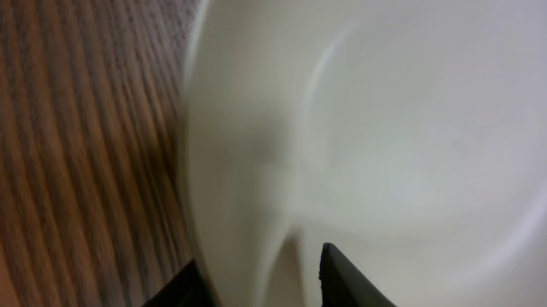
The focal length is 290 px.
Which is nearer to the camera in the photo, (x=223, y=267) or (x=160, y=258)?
(x=223, y=267)

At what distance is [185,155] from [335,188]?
58 millimetres

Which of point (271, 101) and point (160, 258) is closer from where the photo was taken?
point (271, 101)

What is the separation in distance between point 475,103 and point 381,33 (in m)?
0.052

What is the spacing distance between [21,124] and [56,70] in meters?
0.023

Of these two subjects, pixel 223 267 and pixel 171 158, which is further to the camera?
pixel 171 158

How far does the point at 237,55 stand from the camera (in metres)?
0.094

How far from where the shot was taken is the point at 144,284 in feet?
0.395

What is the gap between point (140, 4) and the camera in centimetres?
10.3

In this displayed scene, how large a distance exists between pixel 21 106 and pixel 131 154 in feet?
0.127

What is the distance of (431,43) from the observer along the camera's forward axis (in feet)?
0.360

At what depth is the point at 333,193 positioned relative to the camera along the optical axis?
0.110 metres

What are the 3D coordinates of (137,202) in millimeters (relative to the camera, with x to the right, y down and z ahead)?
(-53, 19, 114)

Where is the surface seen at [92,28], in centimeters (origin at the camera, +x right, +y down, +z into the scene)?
(-6.3, -4.4, 10.1)

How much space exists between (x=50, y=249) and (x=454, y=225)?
16.4 centimetres

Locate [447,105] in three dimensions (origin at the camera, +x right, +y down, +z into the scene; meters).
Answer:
(0.071, -0.019, 0.118)

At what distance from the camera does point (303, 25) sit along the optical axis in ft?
0.317

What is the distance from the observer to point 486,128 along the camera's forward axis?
0.124 m

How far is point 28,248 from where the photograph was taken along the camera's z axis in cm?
10.9

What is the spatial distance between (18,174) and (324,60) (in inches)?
4.57

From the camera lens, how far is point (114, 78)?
105 millimetres
